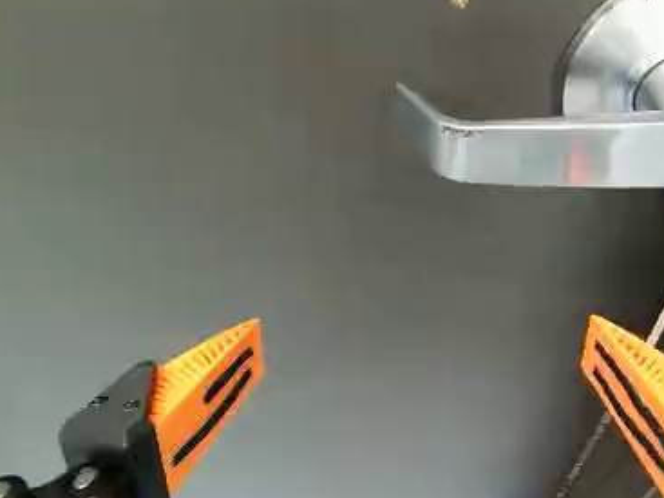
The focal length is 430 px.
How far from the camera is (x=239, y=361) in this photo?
180mm

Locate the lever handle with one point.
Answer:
[599,151]

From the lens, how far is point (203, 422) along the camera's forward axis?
0.515 feet

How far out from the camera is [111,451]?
4.77 inches

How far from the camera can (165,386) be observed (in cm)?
14.5

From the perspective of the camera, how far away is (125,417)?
12.9 centimetres
